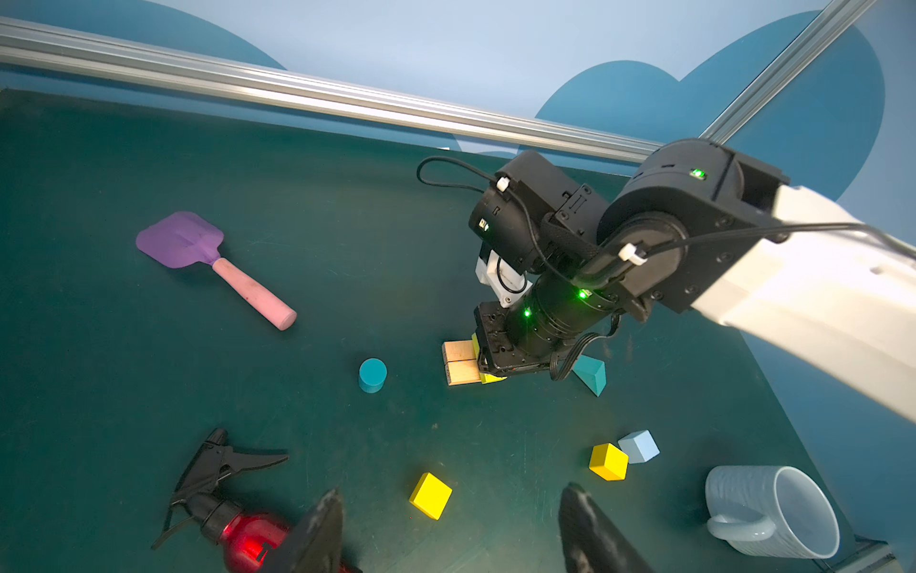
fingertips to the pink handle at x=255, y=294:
0.353 m
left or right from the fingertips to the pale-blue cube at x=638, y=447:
right
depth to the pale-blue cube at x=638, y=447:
0.418 m
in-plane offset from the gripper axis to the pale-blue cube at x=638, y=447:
0.248 m to the right, then 0.239 m down
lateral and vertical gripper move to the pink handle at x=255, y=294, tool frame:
0.216 m to the left, then 0.051 m down
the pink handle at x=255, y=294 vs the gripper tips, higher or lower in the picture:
higher
